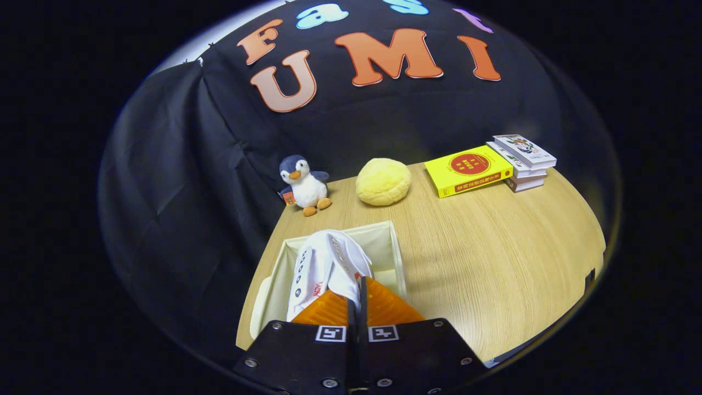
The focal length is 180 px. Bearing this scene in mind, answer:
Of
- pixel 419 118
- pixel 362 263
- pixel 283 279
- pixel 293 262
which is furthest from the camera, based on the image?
pixel 419 118

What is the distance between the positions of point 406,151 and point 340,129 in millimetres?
287

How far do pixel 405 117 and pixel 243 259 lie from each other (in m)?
1.065

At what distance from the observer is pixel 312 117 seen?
645mm

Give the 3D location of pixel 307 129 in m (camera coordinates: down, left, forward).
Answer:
(-0.366, 0.210, 0.687)

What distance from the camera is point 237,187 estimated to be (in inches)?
30.27

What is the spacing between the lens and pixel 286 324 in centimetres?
6.6

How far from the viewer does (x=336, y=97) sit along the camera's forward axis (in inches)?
22.45

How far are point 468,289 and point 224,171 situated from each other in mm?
1058

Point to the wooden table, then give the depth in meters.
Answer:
[493,247], 0.302 meters

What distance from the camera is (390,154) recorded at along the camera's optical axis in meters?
0.717

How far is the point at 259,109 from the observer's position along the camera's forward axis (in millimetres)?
620

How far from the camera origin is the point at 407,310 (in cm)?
8.8

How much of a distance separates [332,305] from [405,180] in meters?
0.436

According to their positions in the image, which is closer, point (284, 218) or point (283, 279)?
point (283, 279)

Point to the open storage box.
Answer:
(392,247)

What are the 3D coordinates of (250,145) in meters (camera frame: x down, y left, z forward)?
(-0.346, 0.545, 0.758)

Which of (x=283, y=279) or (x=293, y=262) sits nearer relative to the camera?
(x=283, y=279)

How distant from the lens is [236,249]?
2.436 feet

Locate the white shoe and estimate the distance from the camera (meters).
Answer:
(329,269), 0.137 meters
